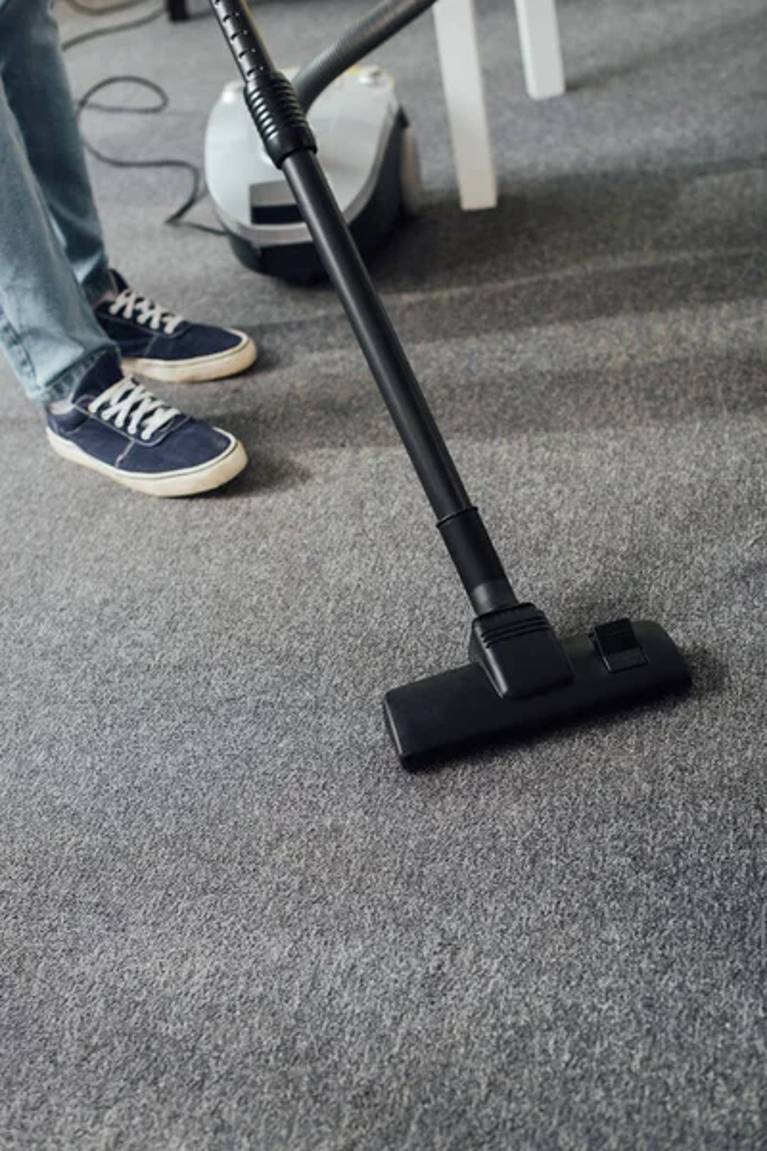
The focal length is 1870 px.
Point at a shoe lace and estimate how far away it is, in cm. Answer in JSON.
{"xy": [133, 409], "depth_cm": 212.2}
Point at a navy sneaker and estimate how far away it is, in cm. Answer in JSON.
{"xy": [139, 436], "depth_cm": 211.1}
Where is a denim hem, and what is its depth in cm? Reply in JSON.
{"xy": [73, 375], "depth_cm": 210.6}
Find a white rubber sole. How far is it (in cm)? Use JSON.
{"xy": [167, 478], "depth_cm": 208.4}
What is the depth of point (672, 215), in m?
2.441
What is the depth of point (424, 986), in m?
1.567
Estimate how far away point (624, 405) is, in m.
2.098
